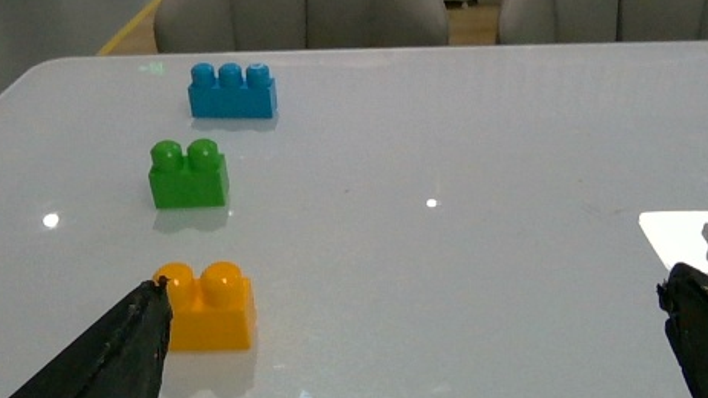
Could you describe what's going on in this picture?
A few colourful toy building blocks sit in a loose line on the left side of a shiny white table. Dark gripper fingers poke in at the lower left and right edges, and grey seats can be seen beyond the far edge of the table. Most of the tabletop is empty, apart from a bright white item at the right edge.
Robot, is the yellow block located at x=205, y=306 under 9 inches from your finger tips? True or false?
False
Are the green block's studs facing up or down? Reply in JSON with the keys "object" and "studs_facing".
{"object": "green block", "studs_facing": "up"}
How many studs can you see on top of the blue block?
There are three studs on top of the blue block.
